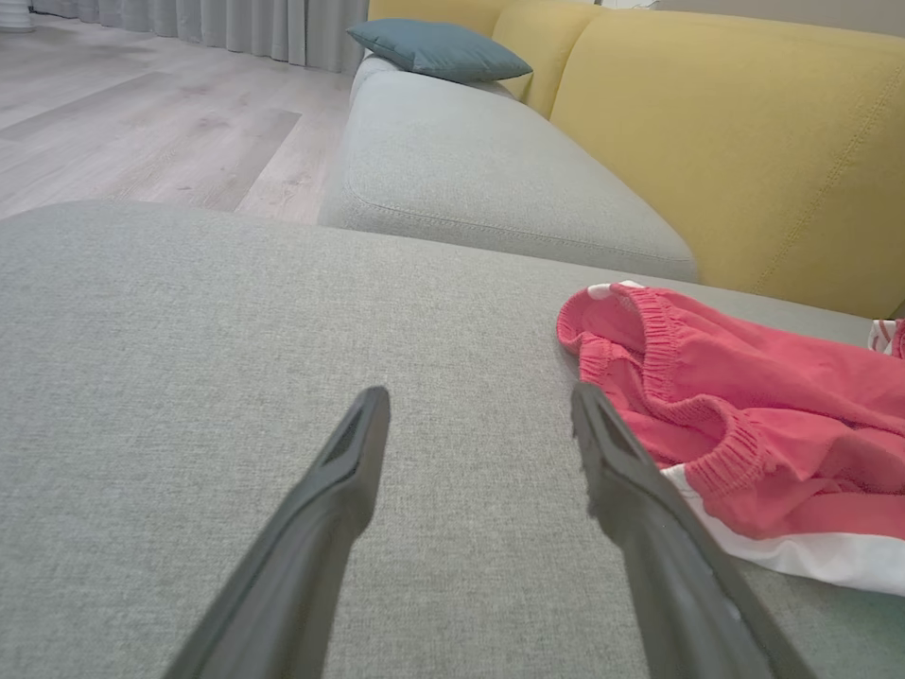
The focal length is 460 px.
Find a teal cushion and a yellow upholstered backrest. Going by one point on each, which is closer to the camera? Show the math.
Teal cushion: pixel (441, 49), depth: about 146.0 cm
Yellow upholstered backrest: pixel (780, 139), depth: about 64.1 cm
Comparison: 64.1 < 146.0
Closer: yellow upholstered backrest
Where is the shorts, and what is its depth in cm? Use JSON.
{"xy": [751, 376], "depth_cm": 24.5}
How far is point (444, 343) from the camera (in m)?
0.28
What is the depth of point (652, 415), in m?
0.24
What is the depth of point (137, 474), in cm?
17.7
